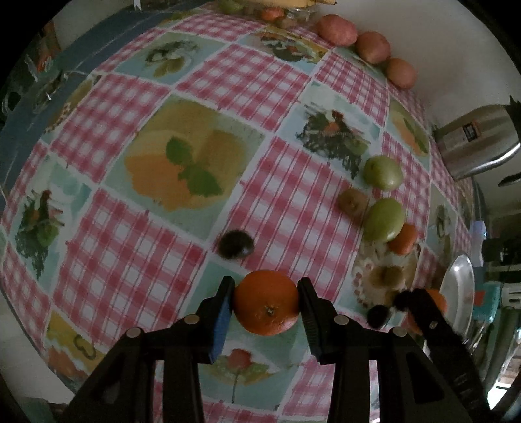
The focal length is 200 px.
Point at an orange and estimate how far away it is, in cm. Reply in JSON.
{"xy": [266, 303], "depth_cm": 9.5}
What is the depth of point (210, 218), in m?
0.16
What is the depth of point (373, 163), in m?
0.18
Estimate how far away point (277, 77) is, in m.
0.19
